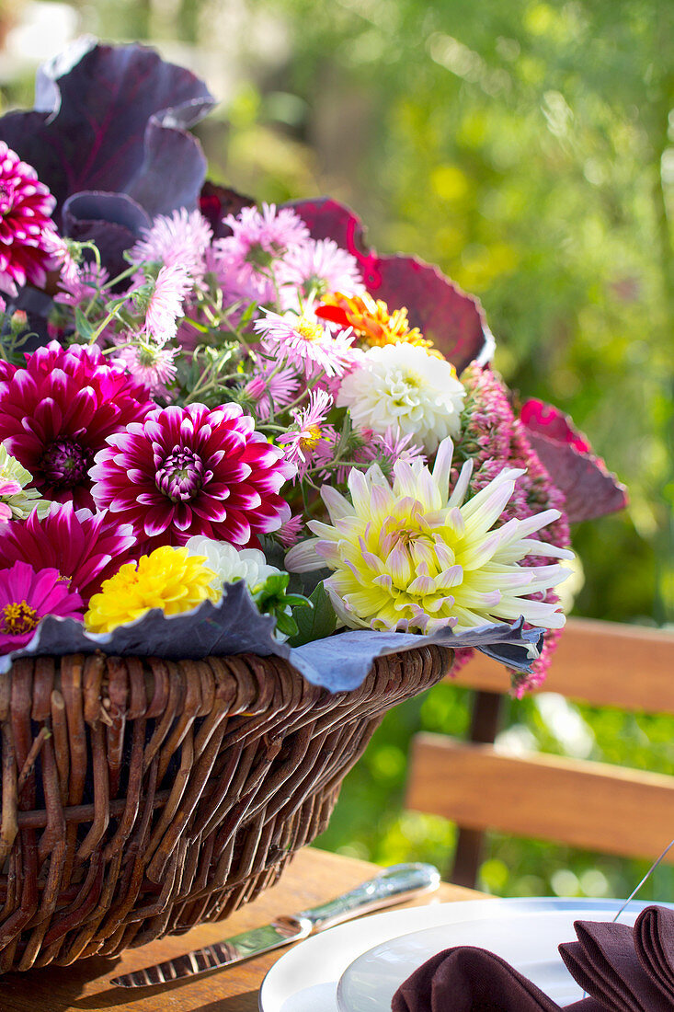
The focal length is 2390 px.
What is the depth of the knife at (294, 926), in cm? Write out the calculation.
Edges: (120, 986), (435, 868)
True size across the line of sight ~ 17.8 cm
Apparent size = sqrt((435 - 120)**2 + (986 - 868)**2) = 336 px
Distance = focal length * true size / apparent size = 2390 * 17.8 / 336 = 126.6 cm
